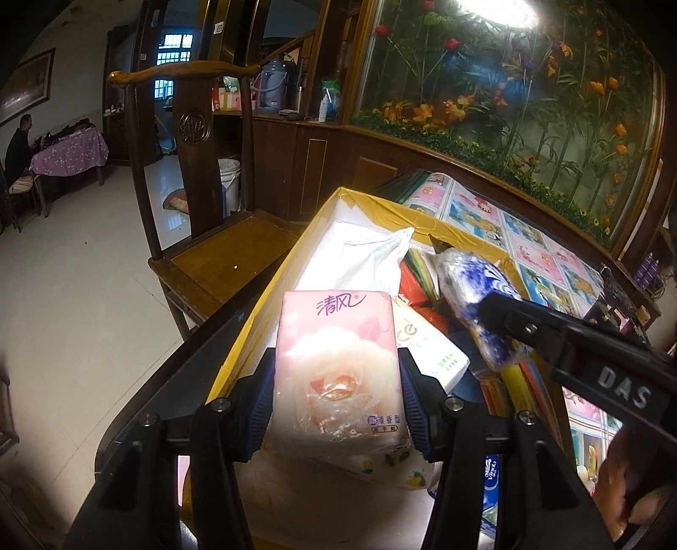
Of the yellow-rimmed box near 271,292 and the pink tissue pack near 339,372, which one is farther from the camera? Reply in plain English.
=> Checking the pink tissue pack near 339,372 against the yellow-rimmed box near 271,292, the farther from the camera turns out to be the yellow-rimmed box.
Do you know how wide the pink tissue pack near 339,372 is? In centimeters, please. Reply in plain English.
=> The pink tissue pack near 339,372 measures 5.1 cm across.
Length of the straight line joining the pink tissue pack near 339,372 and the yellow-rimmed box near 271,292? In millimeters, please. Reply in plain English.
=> Going straight from the pink tissue pack near 339,372 to the yellow-rimmed box near 271,292 covers 72 mm.
